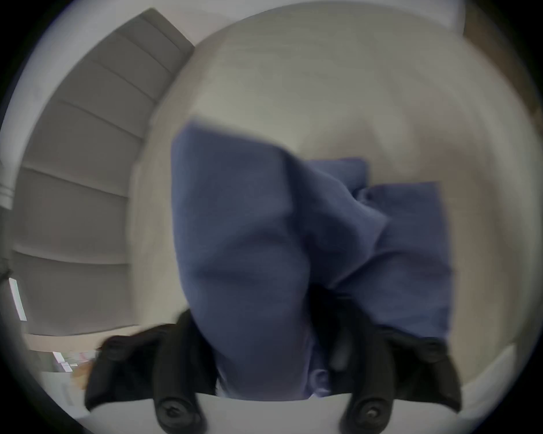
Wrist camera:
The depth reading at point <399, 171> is 11.2 cm.
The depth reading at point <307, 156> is 14.9 cm.
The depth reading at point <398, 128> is 11.4 cm.
